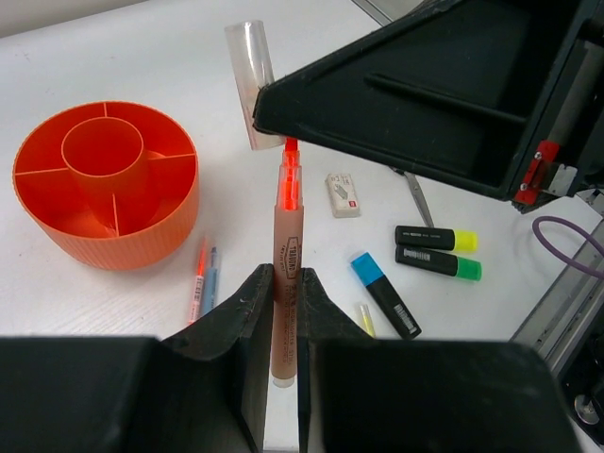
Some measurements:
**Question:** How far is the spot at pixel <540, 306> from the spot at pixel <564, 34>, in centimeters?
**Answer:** Around 44.3 cm, point to point.

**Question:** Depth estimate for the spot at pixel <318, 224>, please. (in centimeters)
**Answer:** Somewhere near 44.4 cm.

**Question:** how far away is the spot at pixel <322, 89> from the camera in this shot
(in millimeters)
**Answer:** Roughly 110 mm from the viewpoint.

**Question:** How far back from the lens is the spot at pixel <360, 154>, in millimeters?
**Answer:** Maybe 115 mm.

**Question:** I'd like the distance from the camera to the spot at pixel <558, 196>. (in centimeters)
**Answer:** Its depth is about 11.6 cm.

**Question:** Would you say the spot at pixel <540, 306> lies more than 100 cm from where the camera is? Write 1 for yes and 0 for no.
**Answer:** 0

